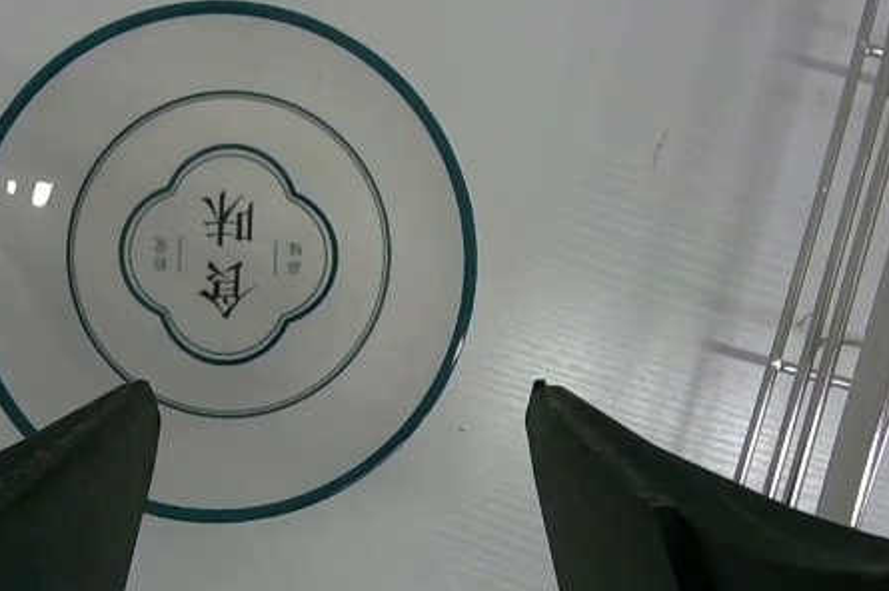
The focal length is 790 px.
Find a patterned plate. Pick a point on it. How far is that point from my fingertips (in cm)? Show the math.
Where the fingertips would meet: pixel (337, 402), depth ~ 14.9 cm
Patterned plate: pixel (216, 212), depth ~ 28.6 cm
Ahead = object depth - fingertip depth = 28.6 - 14.9 = 13.7 cm
Right of the fingertips ~ -5.0 cm
Down from the fingertips ~ -5.2 cm
Total distance = sqrt(ahead**2 + right**2 + down**2) = sqrt(13.7**2 + (-5.0)**2 + (-5.2)**2) = 15.5 cm
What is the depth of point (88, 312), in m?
0.287
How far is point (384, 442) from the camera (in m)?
0.281
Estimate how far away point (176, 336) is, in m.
0.286
